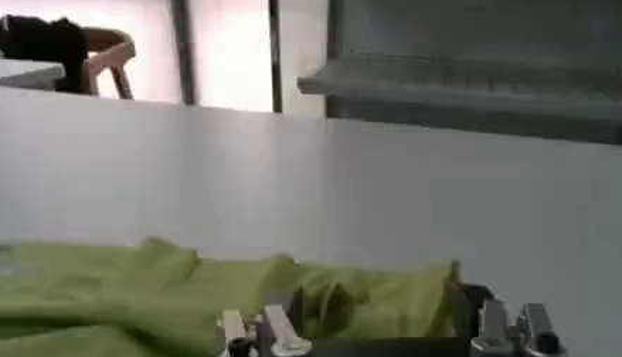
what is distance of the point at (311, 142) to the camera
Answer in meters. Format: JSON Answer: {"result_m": 0.550}
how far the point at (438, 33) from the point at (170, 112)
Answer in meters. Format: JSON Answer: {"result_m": 0.991}
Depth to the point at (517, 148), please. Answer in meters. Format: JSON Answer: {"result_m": 0.524}
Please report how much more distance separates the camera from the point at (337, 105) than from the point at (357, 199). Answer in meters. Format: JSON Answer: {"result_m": 1.145}
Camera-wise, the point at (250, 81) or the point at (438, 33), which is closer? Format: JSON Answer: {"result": "point at (438, 33)"}
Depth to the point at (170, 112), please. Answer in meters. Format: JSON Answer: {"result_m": 0.667}
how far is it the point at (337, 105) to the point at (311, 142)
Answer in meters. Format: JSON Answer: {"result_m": 1.021}
